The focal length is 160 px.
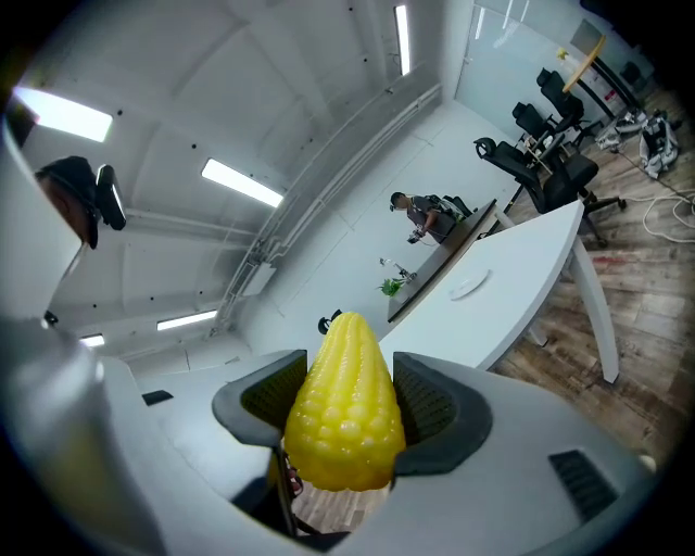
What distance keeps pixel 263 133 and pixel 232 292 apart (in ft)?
10.61

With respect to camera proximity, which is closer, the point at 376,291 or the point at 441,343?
the point at 441,343

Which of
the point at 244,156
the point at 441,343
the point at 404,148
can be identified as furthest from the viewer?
the point at 404,148

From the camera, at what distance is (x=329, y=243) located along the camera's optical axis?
11.576 ft

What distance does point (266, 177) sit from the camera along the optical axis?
8.882 feet

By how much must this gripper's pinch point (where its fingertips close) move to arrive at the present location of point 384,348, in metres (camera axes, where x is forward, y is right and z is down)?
(0.627, 0.184, 0.303)

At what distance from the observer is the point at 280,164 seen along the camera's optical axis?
2.75 metres

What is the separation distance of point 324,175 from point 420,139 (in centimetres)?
224.9

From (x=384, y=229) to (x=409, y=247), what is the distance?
0.60 metres

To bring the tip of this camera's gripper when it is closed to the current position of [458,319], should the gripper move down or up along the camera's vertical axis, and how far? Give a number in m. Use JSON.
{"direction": "down", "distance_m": 0.080}

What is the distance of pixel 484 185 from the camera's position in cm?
241.4

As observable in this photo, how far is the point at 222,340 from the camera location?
13.063ft

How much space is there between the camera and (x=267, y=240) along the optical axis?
3.31m

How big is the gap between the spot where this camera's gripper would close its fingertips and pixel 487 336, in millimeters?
344

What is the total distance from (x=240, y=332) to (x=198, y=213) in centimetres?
400.8

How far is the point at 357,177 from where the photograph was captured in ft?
10.77

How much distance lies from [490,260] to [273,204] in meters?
2.62

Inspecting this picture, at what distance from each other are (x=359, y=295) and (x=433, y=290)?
2603 millimetres

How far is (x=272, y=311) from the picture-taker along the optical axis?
4.11m

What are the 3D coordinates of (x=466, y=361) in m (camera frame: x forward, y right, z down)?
(0.270, 0.242, 0.179)

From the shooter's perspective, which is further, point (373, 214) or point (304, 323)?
point (304, 323)

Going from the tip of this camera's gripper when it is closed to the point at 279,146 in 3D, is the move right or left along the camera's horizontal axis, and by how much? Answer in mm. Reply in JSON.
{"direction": "left", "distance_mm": 1231}

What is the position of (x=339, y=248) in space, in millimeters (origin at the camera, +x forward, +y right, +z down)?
(3464, -178, -537)

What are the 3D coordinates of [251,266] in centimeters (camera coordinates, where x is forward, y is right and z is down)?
(310.0, -197.7, -13.9)

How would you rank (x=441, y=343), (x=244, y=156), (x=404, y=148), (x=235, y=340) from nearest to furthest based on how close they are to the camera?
(x=441, y=343), (x=244, y=156), (x=404, y=148), (x=235, y=340)

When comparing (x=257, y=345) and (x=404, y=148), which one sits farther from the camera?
(x=257, y=345)

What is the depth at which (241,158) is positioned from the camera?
2.09 meters
